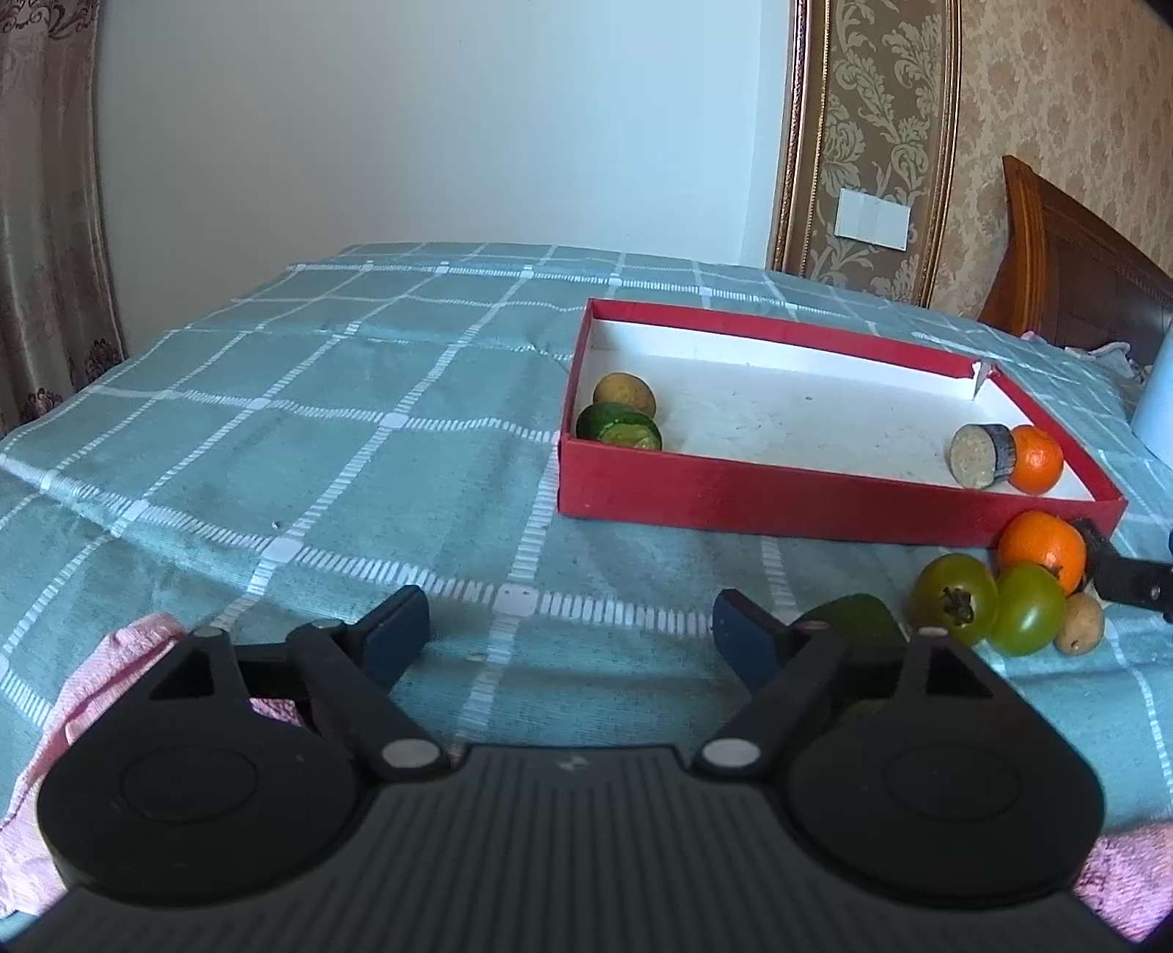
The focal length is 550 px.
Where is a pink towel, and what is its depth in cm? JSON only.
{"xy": [124, 663], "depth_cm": 9.9}
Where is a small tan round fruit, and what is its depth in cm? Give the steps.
Location: (616, 388)
Endpoints: (597, 384), (654, 399)
Size in the image = √((654 − 597)² + (399 − 384)²) = 59 px
Real size ≈ 2.7 cm
Depth = focal length × real size ÷ size in the image = 550 × 2.7 ÷ 59 = 25.2 cm
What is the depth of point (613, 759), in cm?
6.0
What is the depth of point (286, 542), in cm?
18.2
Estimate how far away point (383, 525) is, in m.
0.196
